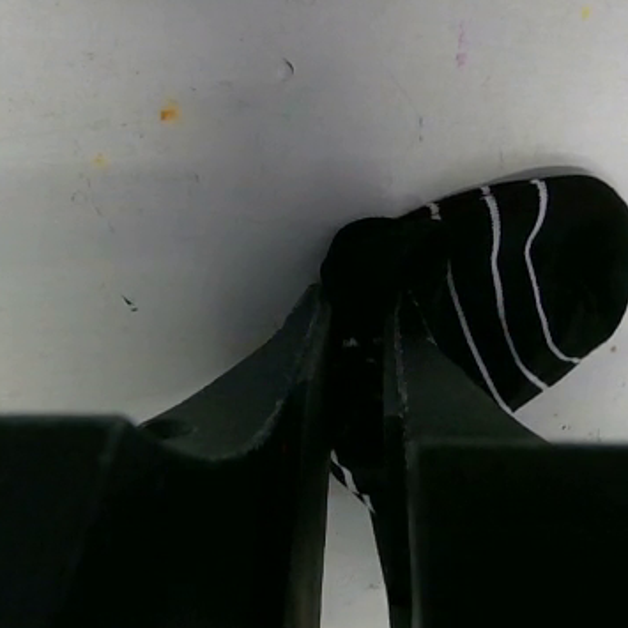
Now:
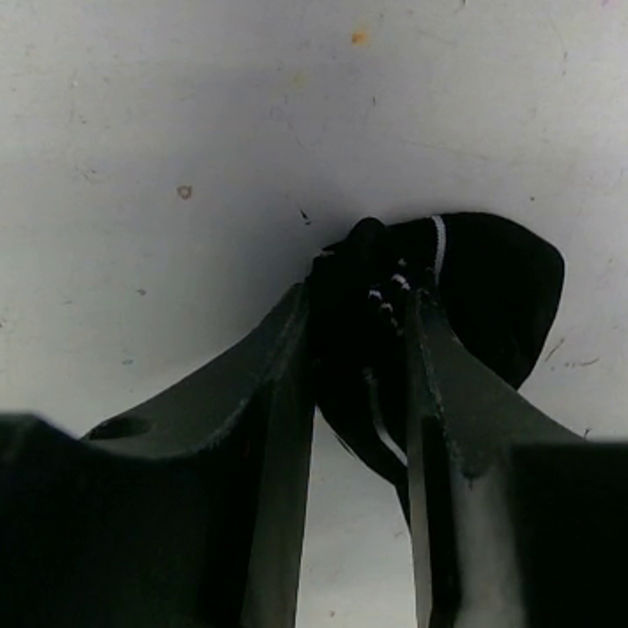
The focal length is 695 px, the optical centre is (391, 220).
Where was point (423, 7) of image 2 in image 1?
[244, 79]
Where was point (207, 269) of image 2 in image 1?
[17, 364]
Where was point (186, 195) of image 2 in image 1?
out of view
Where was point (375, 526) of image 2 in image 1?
hidden
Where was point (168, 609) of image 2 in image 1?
on the gripper
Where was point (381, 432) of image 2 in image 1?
hidden
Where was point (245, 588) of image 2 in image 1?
on the gripper
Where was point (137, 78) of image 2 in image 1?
out of view
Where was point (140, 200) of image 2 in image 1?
out of view
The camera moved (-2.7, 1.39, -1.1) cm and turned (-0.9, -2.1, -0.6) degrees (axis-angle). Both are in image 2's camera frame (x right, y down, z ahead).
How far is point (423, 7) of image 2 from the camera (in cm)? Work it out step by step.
In image 1: (244, 79)
Lens distortion: small
Corrected for the turn = (244, 79) rotated by (0.9, 2.1, 0.6) degrees = (272, 67)
Shift in x = 272 - 423 = -151 px
Pixels from centre = 272 - 391 = -119 px
Depth = (focal length × move right - pixels from centre × move ahead) / shift = (695 × (-2.7) - (-119) × (-1.1)) / (-151) = (-1876.5 - 130.9) / (-151) = -2007.4 / (-151) = 13.3 cm
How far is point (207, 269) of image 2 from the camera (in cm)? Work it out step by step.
In image 1: (17, 364)
Lens distortion: small
Corrected for the turn = (17, 364) rotated by (0.9, 2.1, 0.6) degrees = (49, 346)
Shift in x = 49 - 207 = -158 px
Pixels from centre = 49 - 391 = -342 px
Depth = (focal length × move right - pixels from centre × move ahead) / shift = (695 × (-2.7) - (-342) × (-1.1)) / (-158) = (-1876.5 - 376.2) / (-158) = -2252.7 / (-158) = 14.3 cm
